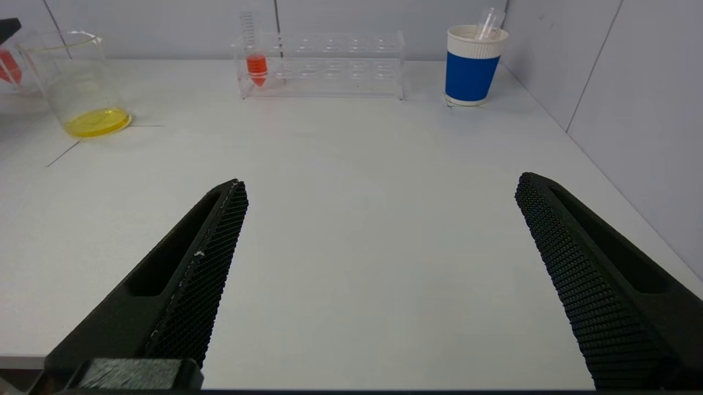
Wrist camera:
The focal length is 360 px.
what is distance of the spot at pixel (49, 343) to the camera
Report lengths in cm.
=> 22.5 cm.
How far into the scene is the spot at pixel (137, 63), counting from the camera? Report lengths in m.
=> 0.646 m.
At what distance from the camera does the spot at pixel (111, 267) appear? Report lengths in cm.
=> 27.3 cm.
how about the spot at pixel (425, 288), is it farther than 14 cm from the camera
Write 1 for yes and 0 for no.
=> 1
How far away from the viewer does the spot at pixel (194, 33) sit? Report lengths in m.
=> 0.643 m.
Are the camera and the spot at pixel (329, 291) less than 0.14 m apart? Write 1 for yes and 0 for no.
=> 0
